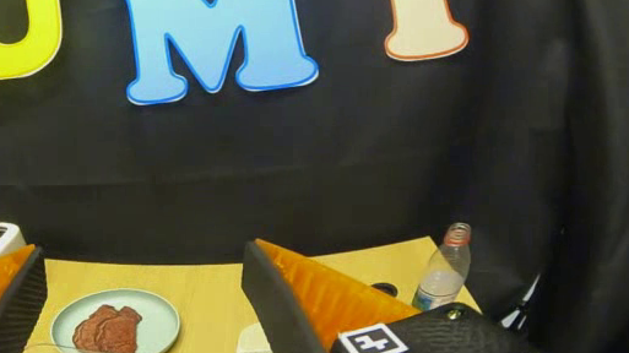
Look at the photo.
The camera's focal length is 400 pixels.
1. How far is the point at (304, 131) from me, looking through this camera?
70.1 cm.
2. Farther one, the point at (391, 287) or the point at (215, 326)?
The point at (391, 287).
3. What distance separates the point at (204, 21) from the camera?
59.4 cm.
